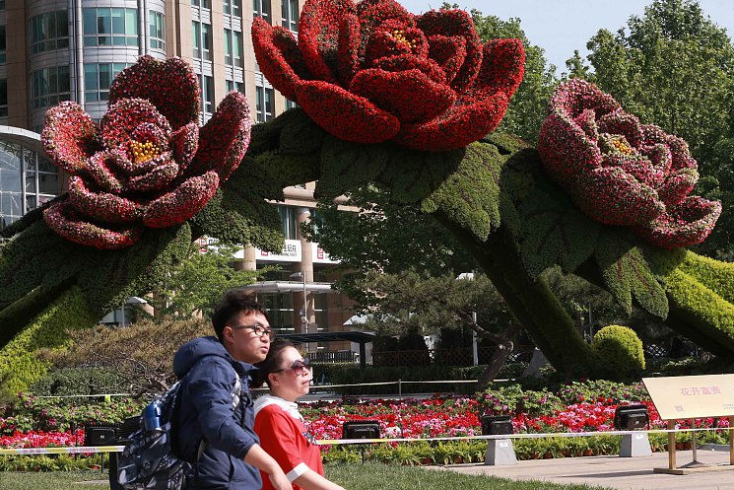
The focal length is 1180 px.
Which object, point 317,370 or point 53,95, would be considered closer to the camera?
point 317,370

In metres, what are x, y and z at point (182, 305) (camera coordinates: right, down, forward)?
(-6.85, 2.23, 43.88)

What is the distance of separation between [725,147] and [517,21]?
10.5 metres

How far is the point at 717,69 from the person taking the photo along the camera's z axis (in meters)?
37.4

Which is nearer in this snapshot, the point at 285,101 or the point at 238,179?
the point at 238,179

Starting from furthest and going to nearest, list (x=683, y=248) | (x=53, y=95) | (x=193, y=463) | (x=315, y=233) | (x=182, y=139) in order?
(x=53, y=95) → (x=315, y=233) → (x=683, y=248) → (x=182, y=139) → (x=193, y=463)

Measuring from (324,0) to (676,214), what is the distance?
278 inches

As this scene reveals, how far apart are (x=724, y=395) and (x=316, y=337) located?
1084 inches

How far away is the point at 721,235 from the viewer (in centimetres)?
3377

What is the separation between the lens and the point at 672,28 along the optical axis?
54301mm

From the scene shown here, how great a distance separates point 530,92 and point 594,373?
18118mm

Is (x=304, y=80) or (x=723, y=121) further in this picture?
(x=723, y=121)

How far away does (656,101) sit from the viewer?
117ft

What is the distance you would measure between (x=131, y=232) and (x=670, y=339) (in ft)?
85.3

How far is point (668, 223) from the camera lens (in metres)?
20.2

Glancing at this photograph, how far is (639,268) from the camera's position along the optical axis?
65.1 feet

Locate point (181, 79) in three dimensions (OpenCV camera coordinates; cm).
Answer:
(-287, -256, 1827)

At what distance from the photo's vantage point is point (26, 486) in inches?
502

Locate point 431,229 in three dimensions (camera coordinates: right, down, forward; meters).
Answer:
(1.96, -0.48, 36.23)

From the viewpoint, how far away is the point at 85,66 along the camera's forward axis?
53.5 m

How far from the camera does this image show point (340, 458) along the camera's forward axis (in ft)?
49.6

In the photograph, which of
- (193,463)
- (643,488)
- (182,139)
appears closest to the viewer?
(193,463)

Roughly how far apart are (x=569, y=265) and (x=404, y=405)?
3817 mm
